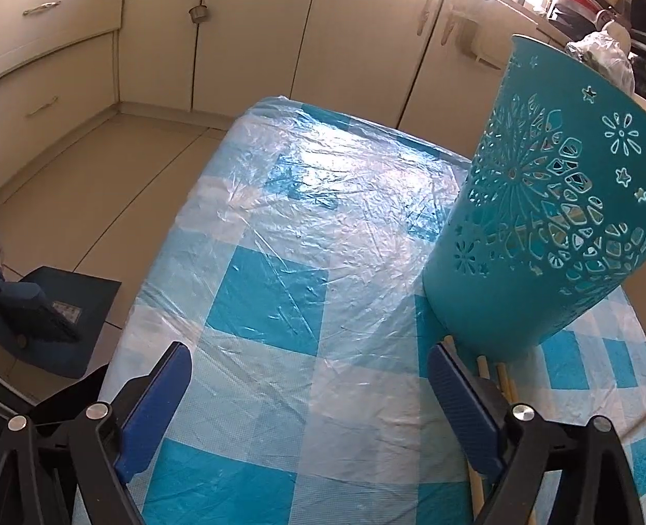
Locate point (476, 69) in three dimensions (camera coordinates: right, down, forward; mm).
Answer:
(480, -586, 762)

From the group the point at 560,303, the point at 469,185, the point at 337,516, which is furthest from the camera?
the point at 469,185

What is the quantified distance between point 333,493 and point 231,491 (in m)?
0.041

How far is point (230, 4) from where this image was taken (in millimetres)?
725

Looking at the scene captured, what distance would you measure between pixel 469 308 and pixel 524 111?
0.339 feet

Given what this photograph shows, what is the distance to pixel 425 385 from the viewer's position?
15.0 cm

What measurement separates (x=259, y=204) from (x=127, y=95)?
4.097 ft

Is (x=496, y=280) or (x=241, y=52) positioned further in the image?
(x=241, y=52)

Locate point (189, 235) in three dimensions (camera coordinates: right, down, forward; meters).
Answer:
(-0.077, -0.016, 0.173)

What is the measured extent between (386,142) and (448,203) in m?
0.098

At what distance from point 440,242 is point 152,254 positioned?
0.675 metres

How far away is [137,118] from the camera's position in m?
1.063

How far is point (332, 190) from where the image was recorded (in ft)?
0.780

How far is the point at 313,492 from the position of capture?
0.103 metres

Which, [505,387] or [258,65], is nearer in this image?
[505,387]

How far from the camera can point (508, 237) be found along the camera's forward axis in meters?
0.127

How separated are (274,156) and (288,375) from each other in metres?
0.179

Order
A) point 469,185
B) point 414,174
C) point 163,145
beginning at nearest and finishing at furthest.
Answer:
point 469,185
point 414,174
point 163,145

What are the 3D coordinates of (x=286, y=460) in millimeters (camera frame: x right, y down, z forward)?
(-14, 80, 110)

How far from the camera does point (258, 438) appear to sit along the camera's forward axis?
11.3 cm

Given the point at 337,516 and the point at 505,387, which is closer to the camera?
the point at 337,516

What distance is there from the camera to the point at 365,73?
860mm

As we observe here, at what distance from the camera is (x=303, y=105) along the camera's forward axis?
0.321m
